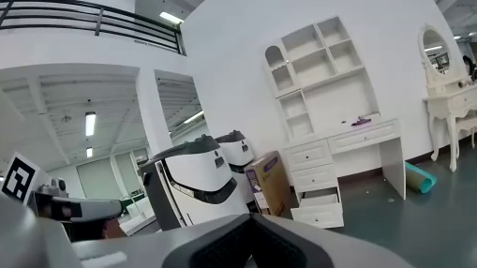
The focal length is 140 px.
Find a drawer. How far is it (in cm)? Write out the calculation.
Pixel: (310, 156)
Opposite edges: (288, 160), (328, 151)
Size in pixels = sqrt((328 - 288)^2 + (160 - 151)^2) = 41 px
True size ≈ 35.2 cm
Depth = focal length * true size / size in pixels = 140 * 35.2 / 41 = 120.2 cm
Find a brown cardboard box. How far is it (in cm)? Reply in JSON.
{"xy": [266, 175], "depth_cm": 139.9}
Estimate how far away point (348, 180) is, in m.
1.608
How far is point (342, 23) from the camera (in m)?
1.062
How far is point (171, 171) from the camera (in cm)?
88.0
